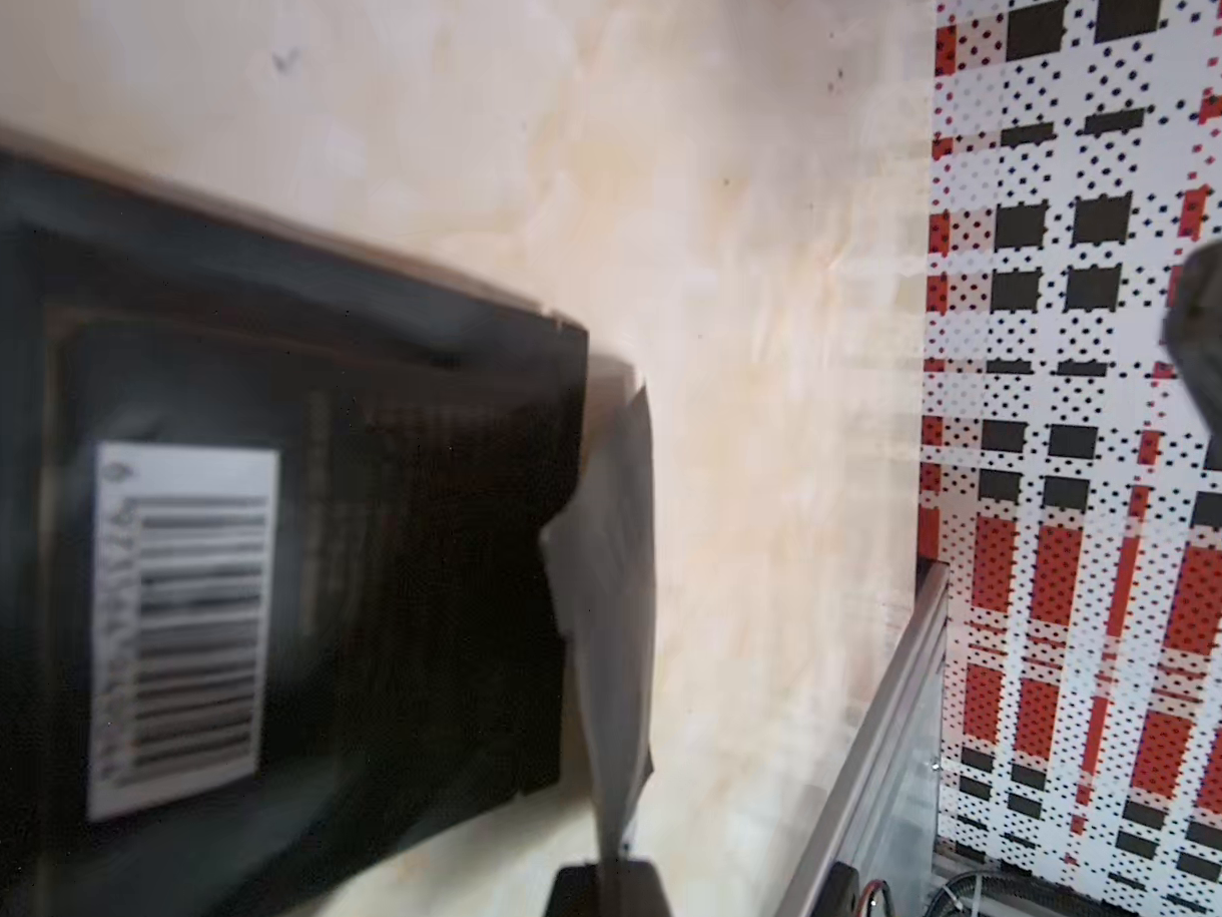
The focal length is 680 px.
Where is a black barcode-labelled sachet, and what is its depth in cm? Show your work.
Location: (185, 504)
Opposite edges: (177, 799), (187, 446)
Span in pixels = √((187 − 177)² + (799 − 446)²) = 353 px
Actual span ≈ 3.6 cm
Distance from the camera = focal length × actual span ÷ span in pixels = 680 × 3.6 ÷ 353 = 6.9 cm
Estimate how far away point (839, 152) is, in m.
0.203
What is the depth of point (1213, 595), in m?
0.368
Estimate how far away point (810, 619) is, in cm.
24.2
